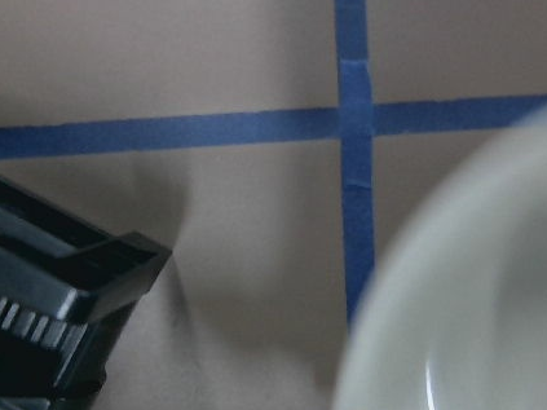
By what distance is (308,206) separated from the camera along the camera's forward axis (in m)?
0.20

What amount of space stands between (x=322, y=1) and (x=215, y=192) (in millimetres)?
69

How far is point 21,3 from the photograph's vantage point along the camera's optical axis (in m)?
0.20

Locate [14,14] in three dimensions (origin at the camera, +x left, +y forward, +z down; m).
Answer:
(0.081, 0.195, -0.060)

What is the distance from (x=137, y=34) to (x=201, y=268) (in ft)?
0.25

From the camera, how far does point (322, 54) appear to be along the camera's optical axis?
0.637ft

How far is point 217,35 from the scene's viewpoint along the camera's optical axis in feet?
0.64

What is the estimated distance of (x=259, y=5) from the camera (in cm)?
19.4

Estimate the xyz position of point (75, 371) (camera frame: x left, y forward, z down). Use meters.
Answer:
(0.059, 0.177, 0.050)

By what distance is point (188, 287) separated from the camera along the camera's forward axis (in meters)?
0.20

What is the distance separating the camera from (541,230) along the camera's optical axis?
7.34 inches

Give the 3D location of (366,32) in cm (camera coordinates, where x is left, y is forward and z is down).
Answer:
(-3.0, 19.4, -5.5)

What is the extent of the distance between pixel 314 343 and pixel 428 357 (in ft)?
0.12

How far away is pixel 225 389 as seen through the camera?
0.651 ft

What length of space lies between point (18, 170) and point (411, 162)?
5.00 inches

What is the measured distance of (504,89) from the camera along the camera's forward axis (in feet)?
0.64

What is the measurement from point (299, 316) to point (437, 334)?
0.147ft

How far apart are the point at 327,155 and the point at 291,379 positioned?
2.97 inches
